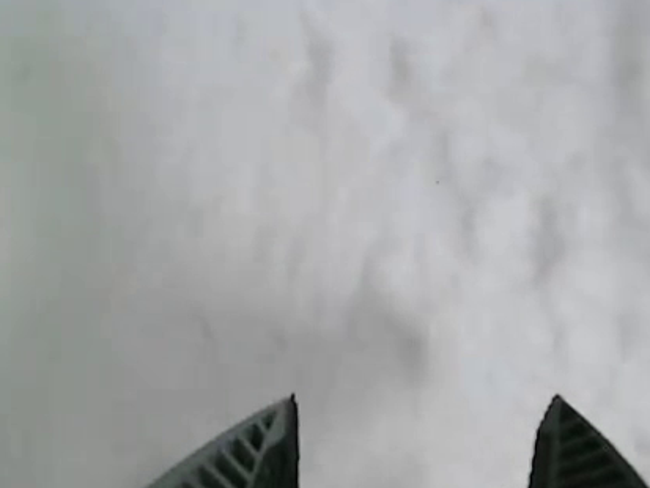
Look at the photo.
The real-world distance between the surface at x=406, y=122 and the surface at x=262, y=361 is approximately 6.8 centimeters.
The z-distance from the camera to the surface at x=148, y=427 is 17.4 centimeters.
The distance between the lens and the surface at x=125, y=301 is 18.0 centimeters.
